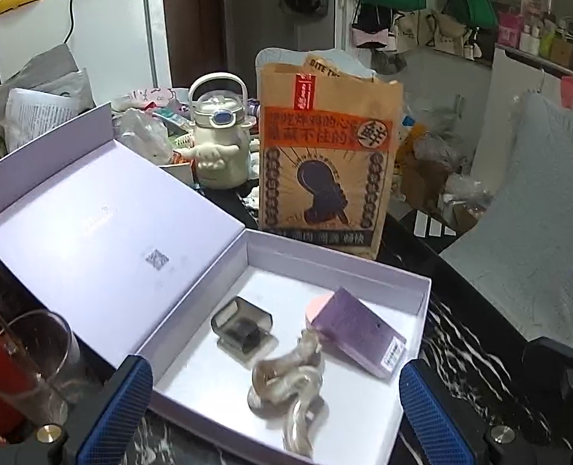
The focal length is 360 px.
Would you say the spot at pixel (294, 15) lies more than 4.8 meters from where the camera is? No.
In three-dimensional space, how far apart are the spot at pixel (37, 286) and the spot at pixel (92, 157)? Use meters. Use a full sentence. The Euclidean distance from the spot at pixel (37, 286) to the spot at pixel (92, 157) measures 0.189 meters.
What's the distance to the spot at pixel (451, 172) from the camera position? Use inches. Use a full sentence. Seen from the camera, the spot at pixel (451, 172) lies at a depth of 67.5 inches.
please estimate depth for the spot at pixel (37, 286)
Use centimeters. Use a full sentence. Measured from the camera, the spot at pixel (37, 286) is 26.2 centimeters away.
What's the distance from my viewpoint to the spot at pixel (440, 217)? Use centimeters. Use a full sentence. In this image, the depth of the spot at pixel (440, 217) is roughly 167.6 centimeters.
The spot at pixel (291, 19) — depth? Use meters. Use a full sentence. From the lens, the spot at pixel (291, 19) is about 2.285 meters away.
